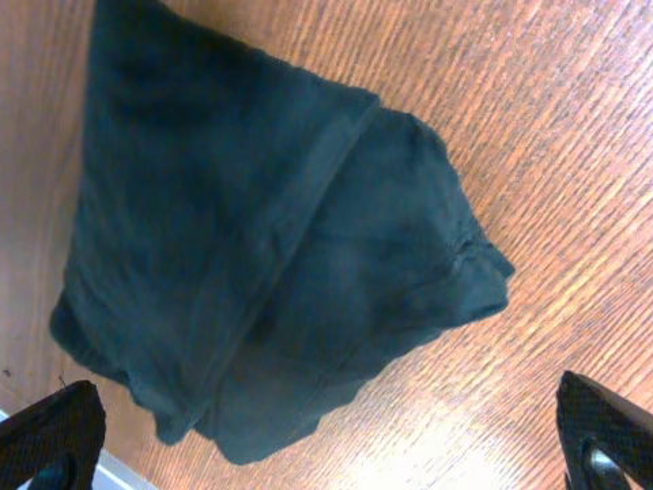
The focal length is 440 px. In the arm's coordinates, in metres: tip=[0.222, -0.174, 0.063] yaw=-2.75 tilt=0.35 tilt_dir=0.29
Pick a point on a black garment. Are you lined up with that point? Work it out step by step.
Black garment: at (283, 253)
Spot straight below the gripper: (365, 299)
Error right in the image ≈ -0.025 m
Error up in the image ≈ 0.013 m
Image right, in the arm's axes = (cos(yaw), sin(yaw)) = (cos(-2.75), sin(-2.75)) = (-0.924, -0.382)
Image up, in the arm's axes = (-sin(yaw), cos(yaw)) = (0.382, -0.924)
Move = error right × image right + error up × image up = -0.025 × (-0.924, -0.382) + 0.013 × (0.382, -0.924) = (0.028, -0.002) m
New position = tip + move = (0.222, -0.174) + (0.028, -0.002) = (0.250, -0.176) m
Length of the move = √(0.028² + (-0.002)²) = 0.028 m
Lined up (within 0.02 m)? 0.028 ≥ 0.02, so no
